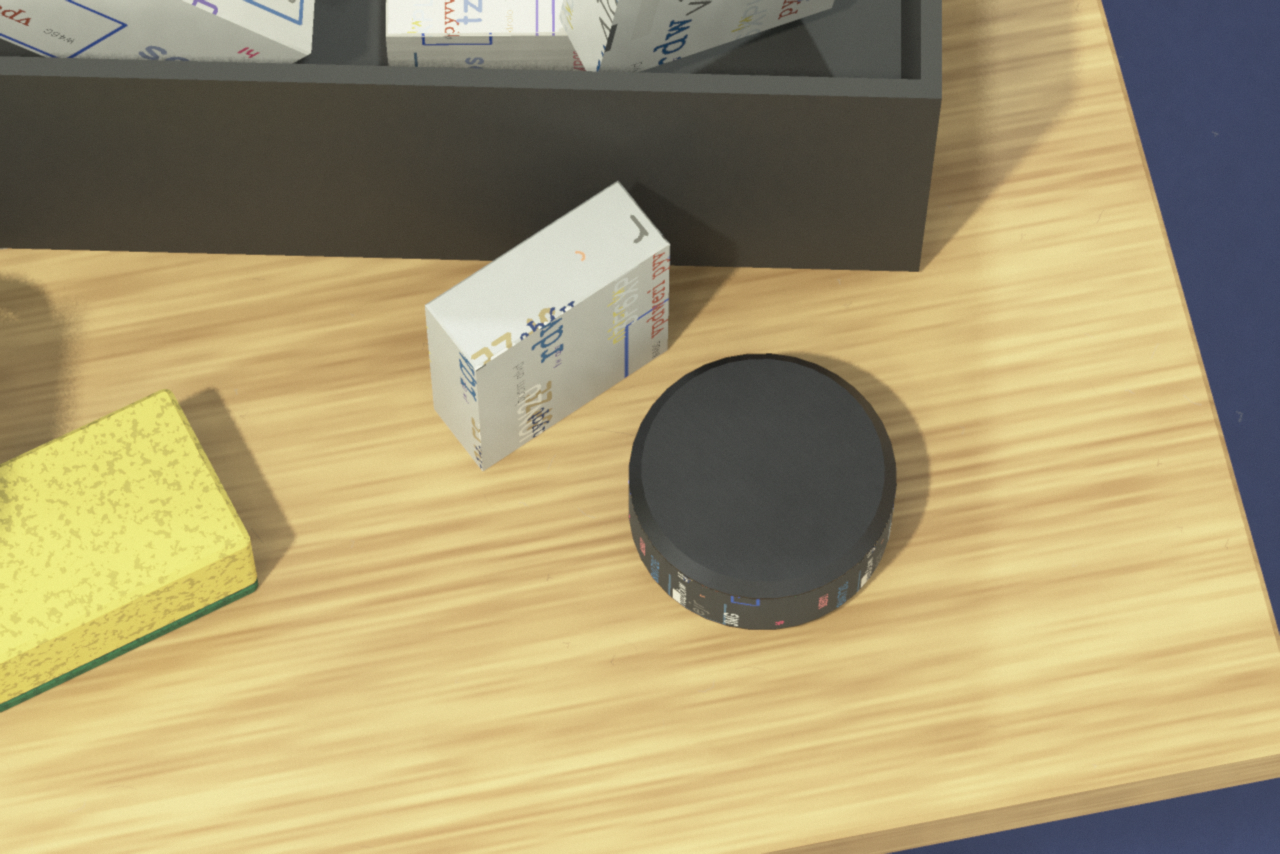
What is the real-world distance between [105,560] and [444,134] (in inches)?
6.69

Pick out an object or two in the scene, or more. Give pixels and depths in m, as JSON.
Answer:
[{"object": "can", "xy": [761, 491], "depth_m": 1.461}]

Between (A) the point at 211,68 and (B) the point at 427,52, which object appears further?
(B) the point at 427,52

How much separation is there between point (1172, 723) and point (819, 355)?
6.65 inches

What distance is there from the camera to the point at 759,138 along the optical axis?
1447mm

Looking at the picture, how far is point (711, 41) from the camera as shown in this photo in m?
1.53

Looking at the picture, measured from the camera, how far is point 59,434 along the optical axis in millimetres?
1506

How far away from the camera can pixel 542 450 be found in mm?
1505

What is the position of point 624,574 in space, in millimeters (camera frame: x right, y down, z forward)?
(-5, 47, 1487)

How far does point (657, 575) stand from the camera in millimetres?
1475

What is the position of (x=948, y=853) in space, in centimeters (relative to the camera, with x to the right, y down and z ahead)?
(14.8, 20.4, 221.9)

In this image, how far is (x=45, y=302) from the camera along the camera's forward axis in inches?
60.08

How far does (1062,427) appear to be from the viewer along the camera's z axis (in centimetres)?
150.9

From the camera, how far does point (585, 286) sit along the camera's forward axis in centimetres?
144.1

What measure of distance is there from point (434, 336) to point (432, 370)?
3.1 centimetres

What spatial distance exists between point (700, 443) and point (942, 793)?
13.4cm
